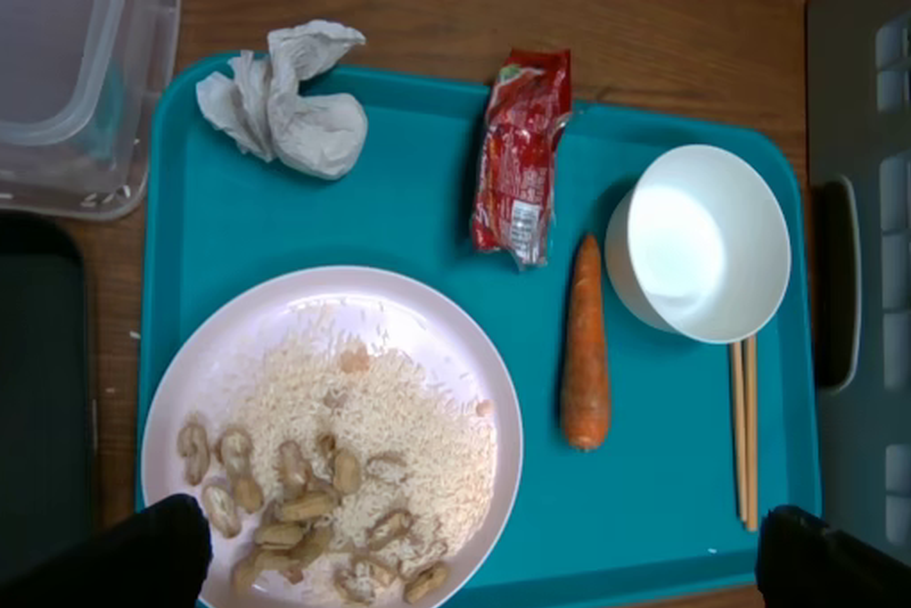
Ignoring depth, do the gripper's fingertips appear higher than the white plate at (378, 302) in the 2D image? no
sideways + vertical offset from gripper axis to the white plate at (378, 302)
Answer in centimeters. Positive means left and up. (+5.6, -5.4)
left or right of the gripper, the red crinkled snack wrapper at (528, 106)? right
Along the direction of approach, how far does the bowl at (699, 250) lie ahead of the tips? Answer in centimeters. 29.3
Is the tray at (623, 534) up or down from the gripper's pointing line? down
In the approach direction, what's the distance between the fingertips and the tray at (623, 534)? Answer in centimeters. 19.4
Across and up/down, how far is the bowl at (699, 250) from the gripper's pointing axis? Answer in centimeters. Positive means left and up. (-14.2, -5.3)
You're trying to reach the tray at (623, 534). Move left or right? right
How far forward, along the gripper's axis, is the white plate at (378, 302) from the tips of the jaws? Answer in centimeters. 21.2
